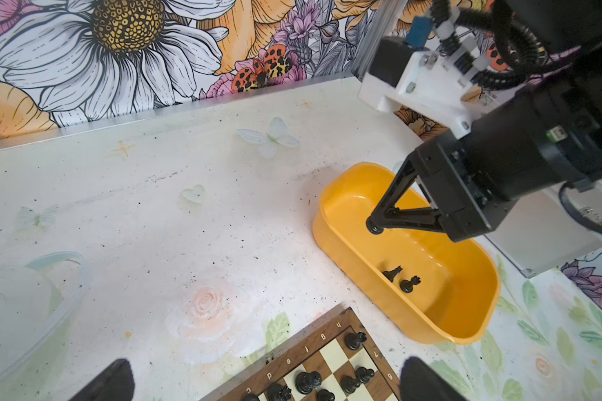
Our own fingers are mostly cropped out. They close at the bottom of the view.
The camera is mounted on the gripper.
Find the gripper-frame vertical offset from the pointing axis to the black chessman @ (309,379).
18.3 centimetres down.
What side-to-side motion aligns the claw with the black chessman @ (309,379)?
4.5 centimetres right.
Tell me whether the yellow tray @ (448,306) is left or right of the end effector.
Right.
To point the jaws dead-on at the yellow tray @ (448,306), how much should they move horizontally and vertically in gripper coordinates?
26.2 centimetres right, 19.5 centimetres down.
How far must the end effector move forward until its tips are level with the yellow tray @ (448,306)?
~23.5 centimetres.
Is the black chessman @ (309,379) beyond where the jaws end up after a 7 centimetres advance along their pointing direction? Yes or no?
Yes.
